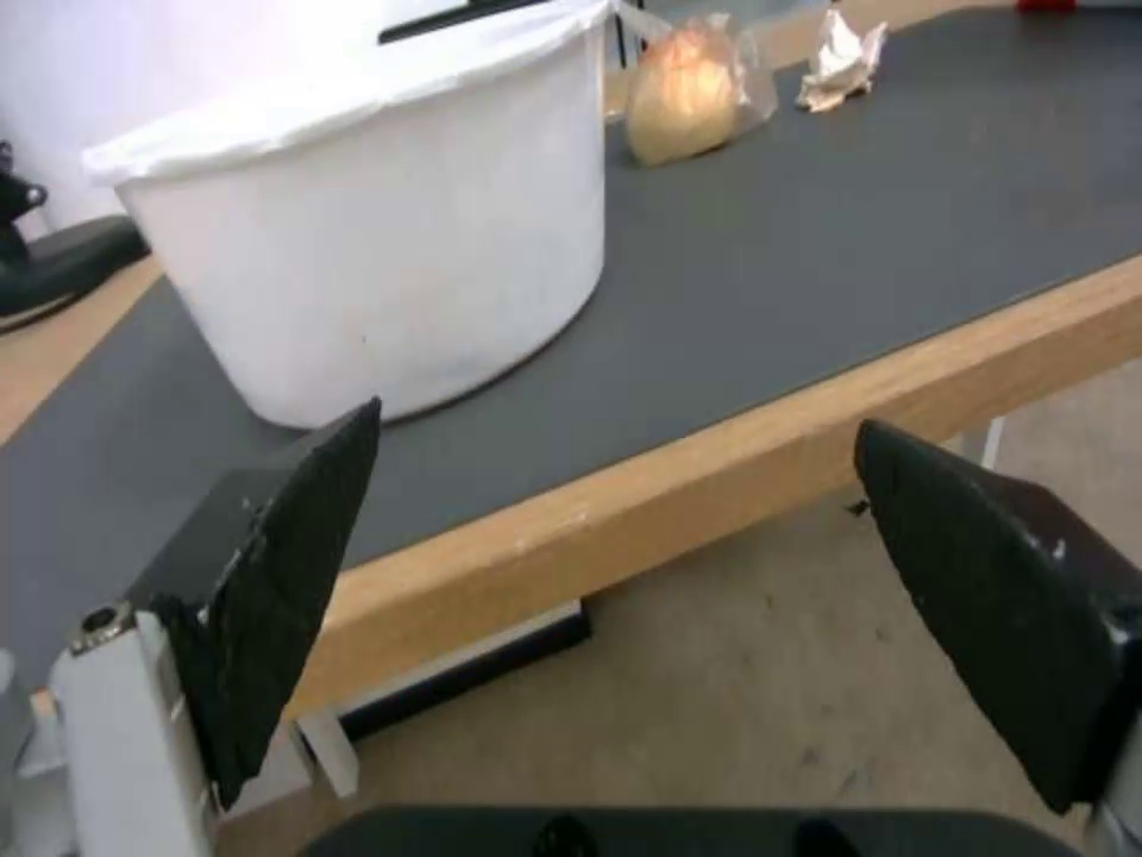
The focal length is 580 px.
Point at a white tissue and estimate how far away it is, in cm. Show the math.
Pixel: (842, 63)
Edges: (810, 56), (872, 74)
Size in the image = sqrt((872 - 810)^2 + (74 - 56)^2) = 65 px
True size ≈ 4.7 cm
Depth = focal length * true size / size in the image = 580 * 4.7 / 65 = 41.9 cm
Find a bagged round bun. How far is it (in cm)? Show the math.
Pixel: (684, 87)
Edges: (628, 99), (736, 87)
Size in the image = sqrt((736 - 628)^2 + (99 - 87)^2) = 109 px
True size ≈ 7.2 cm
Depth = focal length * true size / size in the image = 580 * 7.2 / 109 = 38.3 cm
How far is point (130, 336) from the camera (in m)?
0.37
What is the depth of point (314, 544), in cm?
9.5
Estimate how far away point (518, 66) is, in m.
0.19
